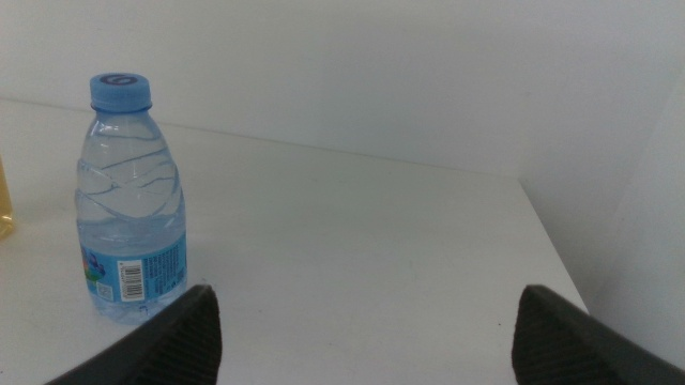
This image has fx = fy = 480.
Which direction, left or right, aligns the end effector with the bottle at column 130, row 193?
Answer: Left
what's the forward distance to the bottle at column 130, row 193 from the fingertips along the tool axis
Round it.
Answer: 17 centimetres
